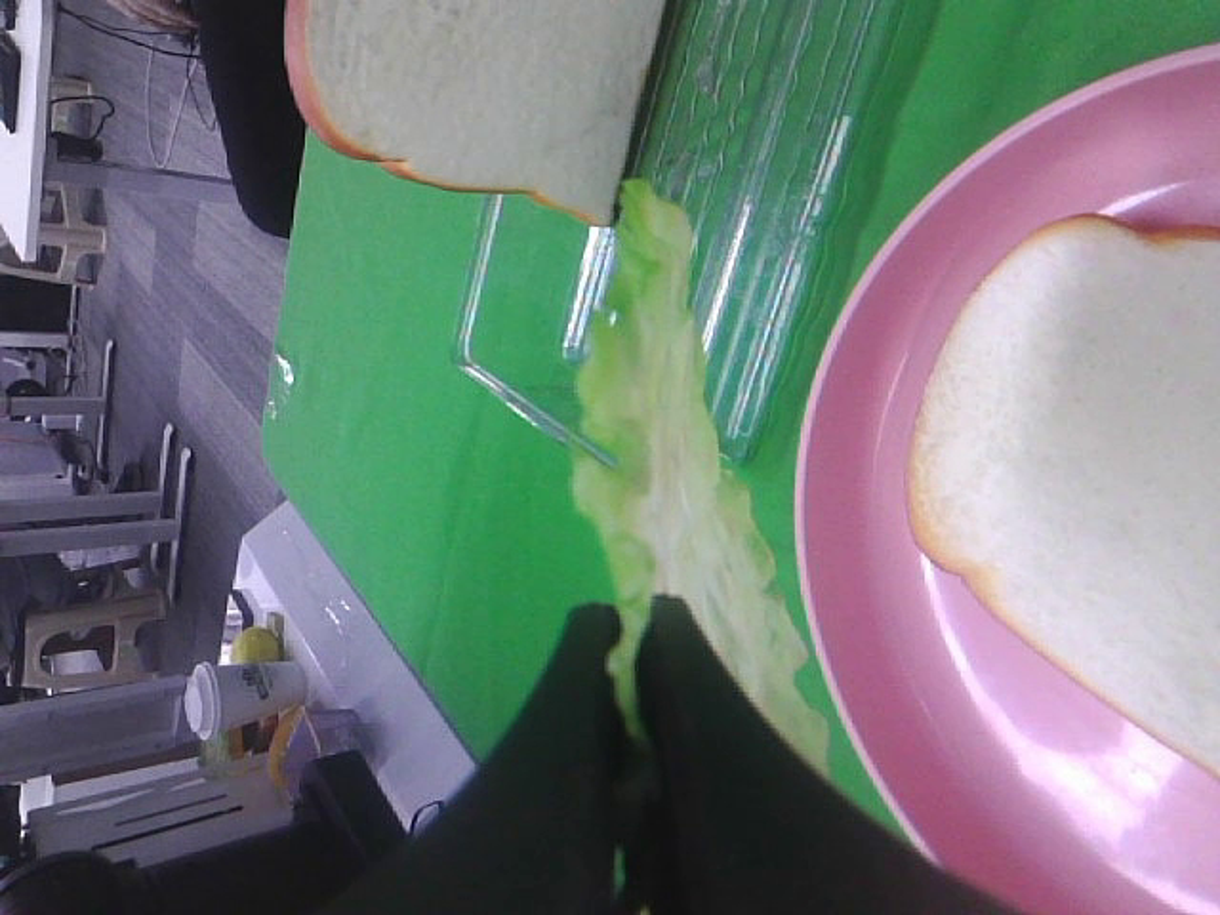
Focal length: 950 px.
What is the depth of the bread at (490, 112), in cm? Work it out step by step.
Physical size ≈ 12.1 cm
Edges: (302, 112), (633, 112)
Apparent size = 633 - 302 = 331 px
Depth = focal length · physical size / apparent size = 950 · 12.1 / 331 = 34.7 cm
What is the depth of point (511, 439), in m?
0.45
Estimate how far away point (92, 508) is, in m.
3.17
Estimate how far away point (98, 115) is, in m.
3.41
